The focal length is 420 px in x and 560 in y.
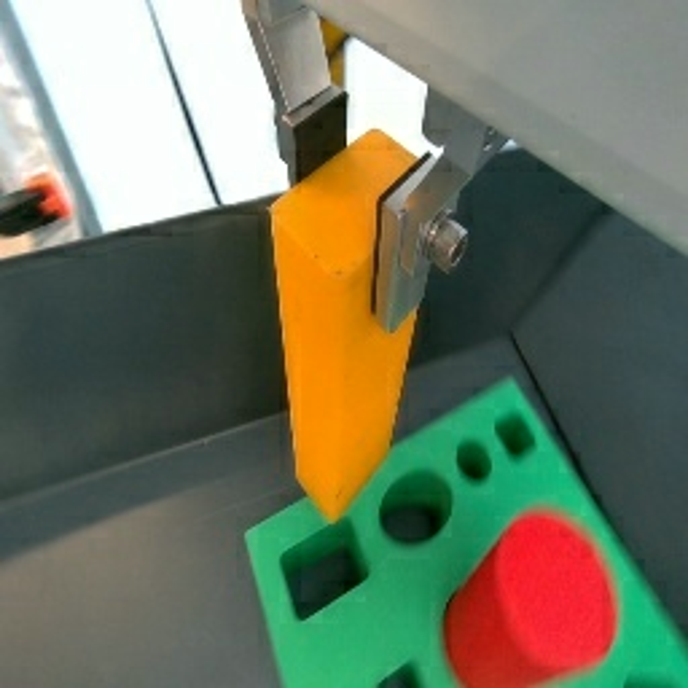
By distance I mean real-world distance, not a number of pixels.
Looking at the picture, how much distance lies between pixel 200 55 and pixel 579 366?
1.201 ft

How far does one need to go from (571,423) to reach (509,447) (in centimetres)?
6.7

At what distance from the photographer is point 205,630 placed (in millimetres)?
300

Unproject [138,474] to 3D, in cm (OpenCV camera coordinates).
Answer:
(-16.6, 8.2, 35.0)

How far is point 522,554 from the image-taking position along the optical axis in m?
0.181

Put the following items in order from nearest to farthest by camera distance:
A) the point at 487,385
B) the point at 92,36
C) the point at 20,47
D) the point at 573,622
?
the point at 573,622, the point at 20,47, the point at 92,36, the point at 487,385

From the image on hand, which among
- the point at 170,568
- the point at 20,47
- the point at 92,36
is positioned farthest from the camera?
the point at 170,568

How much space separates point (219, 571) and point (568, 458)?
0.999 feet

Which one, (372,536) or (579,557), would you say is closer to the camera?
(579,557)

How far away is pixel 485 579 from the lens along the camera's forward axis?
7.58 inches

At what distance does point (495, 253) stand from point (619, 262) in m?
0.106

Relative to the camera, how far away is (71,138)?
307mm

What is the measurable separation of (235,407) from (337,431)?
19.9 cm

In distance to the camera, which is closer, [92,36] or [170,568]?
[92,36]

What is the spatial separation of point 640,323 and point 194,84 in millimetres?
383

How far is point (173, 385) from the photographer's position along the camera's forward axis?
335 mm

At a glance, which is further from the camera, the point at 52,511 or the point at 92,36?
the point at 52,511

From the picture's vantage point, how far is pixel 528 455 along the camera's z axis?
12.41 inches

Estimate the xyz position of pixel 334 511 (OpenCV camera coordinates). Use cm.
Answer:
(-0.1, 7.9, 26.2)

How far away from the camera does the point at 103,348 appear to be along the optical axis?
0.303 m

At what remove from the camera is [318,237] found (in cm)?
13.3

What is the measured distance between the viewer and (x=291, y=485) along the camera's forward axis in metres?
0.351

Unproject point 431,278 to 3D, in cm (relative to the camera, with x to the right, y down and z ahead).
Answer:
(8.3, -4.3, 36.6)
